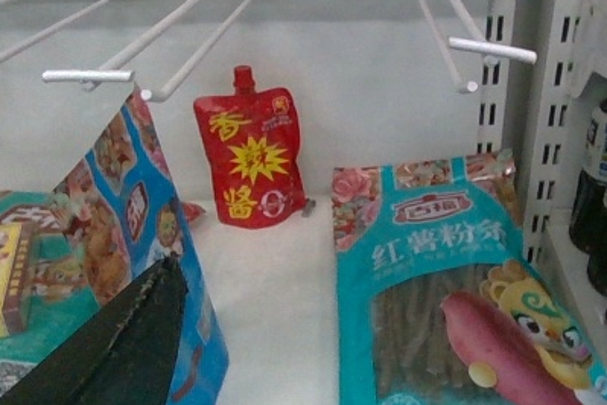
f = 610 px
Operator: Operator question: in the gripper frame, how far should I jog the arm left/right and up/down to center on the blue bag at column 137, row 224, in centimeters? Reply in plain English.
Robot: It's 16.0 cm left and 17.4 cm down in the gripper's frame.
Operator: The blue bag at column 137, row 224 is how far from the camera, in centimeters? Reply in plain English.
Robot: The depth is 39.4 cm.
